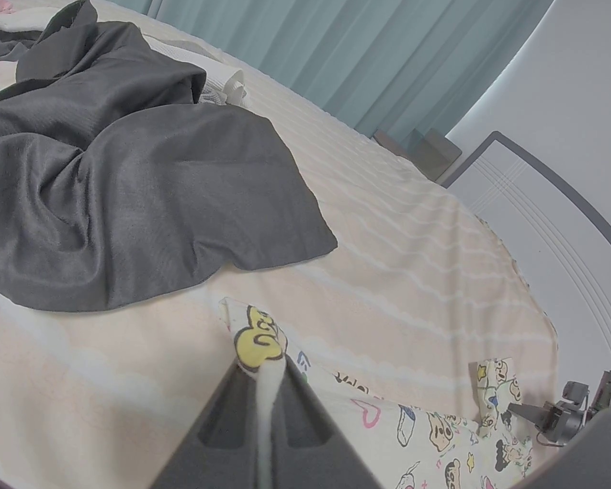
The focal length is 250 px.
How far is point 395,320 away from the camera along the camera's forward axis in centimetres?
28.6

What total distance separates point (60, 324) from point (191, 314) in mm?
78

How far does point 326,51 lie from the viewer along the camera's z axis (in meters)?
1.004

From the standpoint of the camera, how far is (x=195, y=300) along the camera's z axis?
154mm

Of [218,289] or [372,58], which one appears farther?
[372,58]

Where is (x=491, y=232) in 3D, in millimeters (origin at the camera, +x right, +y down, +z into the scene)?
(680, -32, 812)

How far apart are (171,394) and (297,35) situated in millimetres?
1346

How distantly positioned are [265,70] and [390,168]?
2.631 feet

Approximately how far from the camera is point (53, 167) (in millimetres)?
81

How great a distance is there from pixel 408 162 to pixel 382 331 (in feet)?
3.494

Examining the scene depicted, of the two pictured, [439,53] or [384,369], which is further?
[439,53]

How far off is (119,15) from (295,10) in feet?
2.510

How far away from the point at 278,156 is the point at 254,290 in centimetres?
15.1

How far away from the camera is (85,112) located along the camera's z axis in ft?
0.309

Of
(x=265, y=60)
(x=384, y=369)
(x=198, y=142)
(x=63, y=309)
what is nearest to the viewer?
(x=63, y=309)

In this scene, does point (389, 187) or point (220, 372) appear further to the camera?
point (389, 187)

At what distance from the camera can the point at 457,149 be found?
3.939 ft

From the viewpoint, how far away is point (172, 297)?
0.474 feet

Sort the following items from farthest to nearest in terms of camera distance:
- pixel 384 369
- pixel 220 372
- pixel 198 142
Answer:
pixel 384 369 > pixel 198 142 > pixel 220 372

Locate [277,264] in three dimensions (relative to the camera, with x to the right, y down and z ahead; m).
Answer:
(-0.024, 0.018, 0.216)

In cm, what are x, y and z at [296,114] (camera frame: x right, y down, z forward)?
(-1.7, -36.5, 64.4)

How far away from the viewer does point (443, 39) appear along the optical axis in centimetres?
98.7

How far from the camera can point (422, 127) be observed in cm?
139.1
